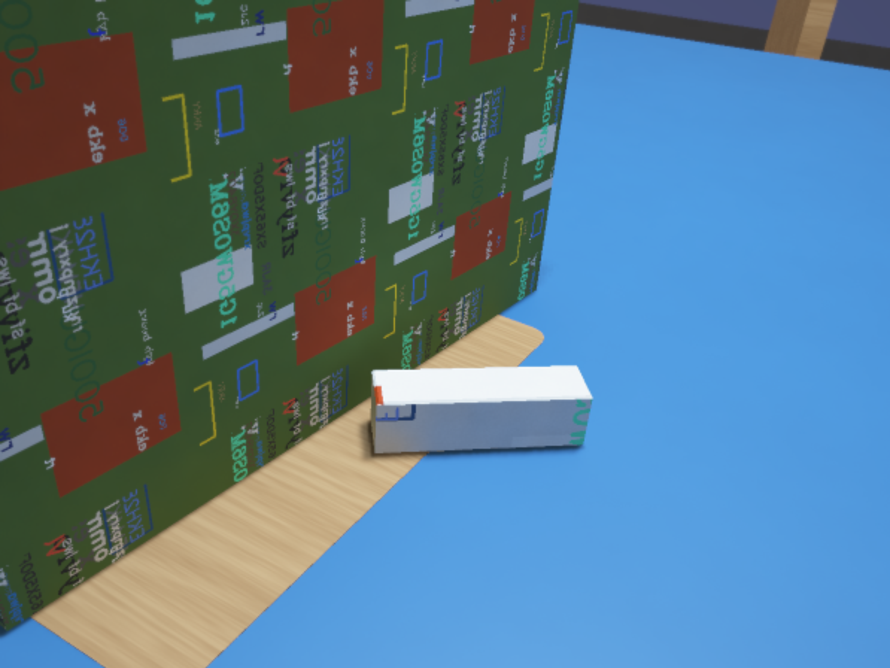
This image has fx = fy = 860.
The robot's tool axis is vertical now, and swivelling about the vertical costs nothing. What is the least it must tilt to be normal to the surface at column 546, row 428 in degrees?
90
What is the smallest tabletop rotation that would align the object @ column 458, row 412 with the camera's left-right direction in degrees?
8
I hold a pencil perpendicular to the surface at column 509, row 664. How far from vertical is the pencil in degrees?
0
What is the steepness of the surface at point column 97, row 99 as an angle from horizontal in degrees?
90
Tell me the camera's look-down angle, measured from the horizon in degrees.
32
